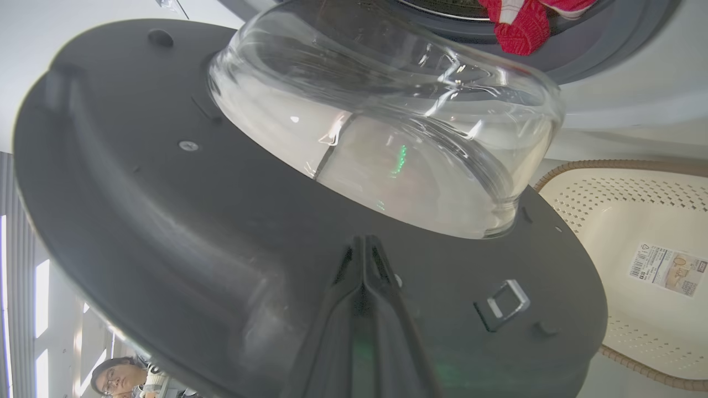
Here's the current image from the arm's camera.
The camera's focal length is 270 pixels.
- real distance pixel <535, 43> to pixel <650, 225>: 34.3 cm
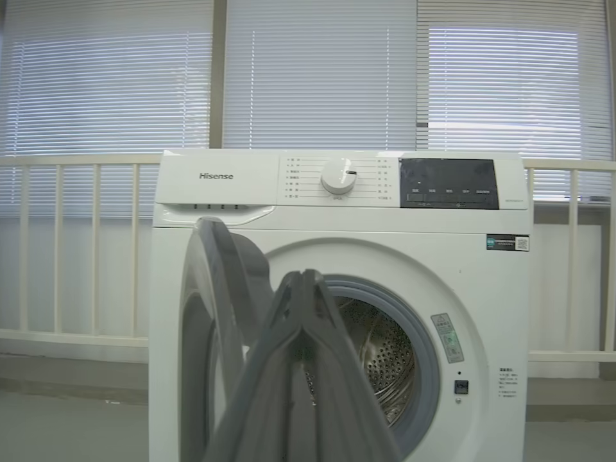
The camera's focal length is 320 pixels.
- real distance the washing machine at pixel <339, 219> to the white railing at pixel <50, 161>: 128.3 cm
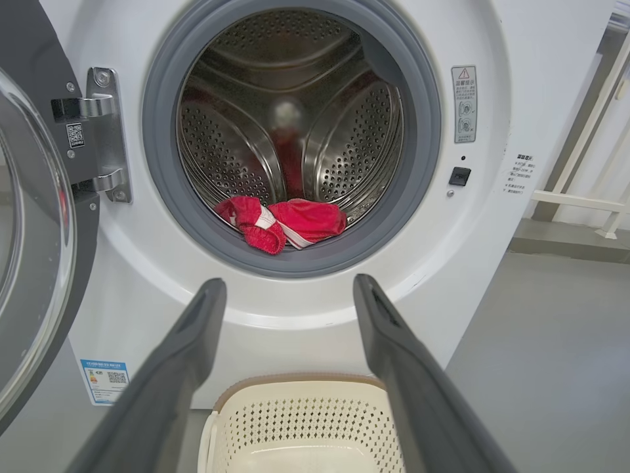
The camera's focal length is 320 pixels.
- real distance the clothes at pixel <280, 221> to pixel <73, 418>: 46.2 cm
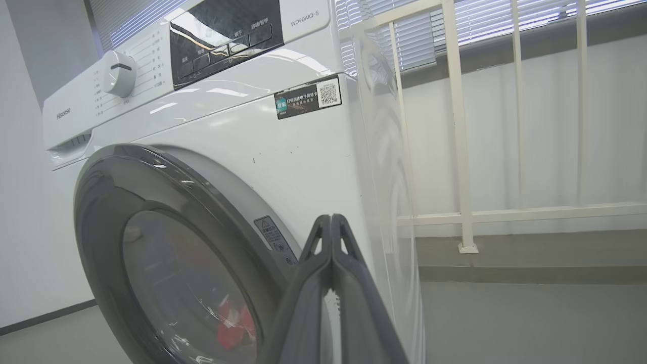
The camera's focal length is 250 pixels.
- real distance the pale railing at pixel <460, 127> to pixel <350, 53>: 84.3 cm
